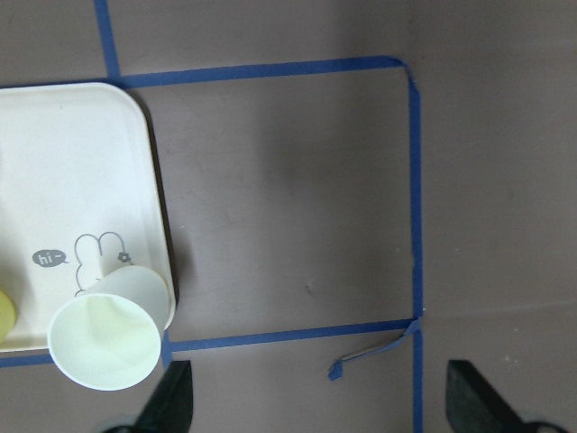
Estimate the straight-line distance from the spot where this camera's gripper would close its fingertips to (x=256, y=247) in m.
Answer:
0.219

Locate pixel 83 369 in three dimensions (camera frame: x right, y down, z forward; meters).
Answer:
(-0.154, 0.112, 0.311)

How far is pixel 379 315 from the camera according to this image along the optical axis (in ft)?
1.300

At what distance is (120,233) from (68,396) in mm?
175

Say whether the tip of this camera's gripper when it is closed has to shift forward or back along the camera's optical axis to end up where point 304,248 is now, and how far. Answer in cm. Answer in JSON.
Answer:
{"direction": "forward", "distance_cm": 21.5}

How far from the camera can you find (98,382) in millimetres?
307

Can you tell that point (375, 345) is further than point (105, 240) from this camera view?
Yes

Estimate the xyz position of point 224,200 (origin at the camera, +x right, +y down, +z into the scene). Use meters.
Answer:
(-0.057, -0.015, 0.360)

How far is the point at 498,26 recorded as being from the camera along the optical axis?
33.8 cm

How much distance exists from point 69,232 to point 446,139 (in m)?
0.332

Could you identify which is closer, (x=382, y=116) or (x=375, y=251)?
(x=382, y=116)

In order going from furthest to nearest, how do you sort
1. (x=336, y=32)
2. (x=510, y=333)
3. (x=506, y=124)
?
(x=510, y=333)
(x=506, y=124)
(x=336, y=32)

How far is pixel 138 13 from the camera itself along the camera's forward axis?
0.319 meters

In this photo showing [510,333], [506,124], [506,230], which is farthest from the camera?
[510,333]

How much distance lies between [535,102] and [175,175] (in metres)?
0.312

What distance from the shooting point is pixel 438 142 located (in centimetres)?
35.8

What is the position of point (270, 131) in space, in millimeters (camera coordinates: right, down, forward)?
(-17, -72, 347)

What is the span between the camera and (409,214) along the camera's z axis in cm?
37.3

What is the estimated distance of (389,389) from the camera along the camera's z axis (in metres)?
0.416

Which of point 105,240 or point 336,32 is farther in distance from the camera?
point 105,240

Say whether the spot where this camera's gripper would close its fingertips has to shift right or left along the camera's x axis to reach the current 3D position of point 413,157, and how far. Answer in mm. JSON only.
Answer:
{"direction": "right", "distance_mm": 93}

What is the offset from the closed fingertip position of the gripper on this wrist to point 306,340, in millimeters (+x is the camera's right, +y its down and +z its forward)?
(3, 59, 237)

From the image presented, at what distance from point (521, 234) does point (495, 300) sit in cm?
6.8

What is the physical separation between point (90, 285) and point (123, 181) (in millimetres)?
101

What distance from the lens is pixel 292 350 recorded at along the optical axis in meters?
0.399

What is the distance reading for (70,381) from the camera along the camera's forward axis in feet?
1.294

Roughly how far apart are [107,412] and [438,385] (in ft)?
1.072
